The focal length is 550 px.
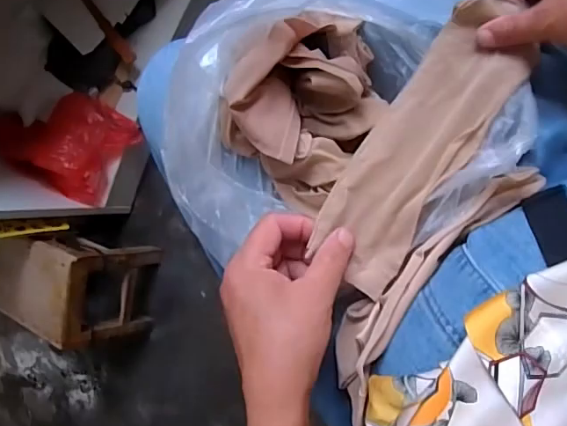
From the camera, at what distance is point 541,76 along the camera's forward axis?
1.168 ft

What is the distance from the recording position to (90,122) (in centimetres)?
120.0

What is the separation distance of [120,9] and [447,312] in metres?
1.149

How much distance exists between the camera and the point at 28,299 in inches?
43.97

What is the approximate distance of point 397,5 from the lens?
366 mm

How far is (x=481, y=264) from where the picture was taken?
303mm

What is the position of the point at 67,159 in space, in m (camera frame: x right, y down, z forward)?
(-0.478, -0.127, 1.124)

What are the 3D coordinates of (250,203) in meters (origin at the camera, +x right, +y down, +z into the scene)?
(-0.026, -0.007, 0.422)

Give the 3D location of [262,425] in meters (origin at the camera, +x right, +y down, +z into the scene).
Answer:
(-0.016, 0.127, 0.313)

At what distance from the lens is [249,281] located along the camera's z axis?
1.094 feet

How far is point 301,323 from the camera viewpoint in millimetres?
320

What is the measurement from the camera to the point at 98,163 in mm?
1202

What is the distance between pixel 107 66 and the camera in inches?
48.04
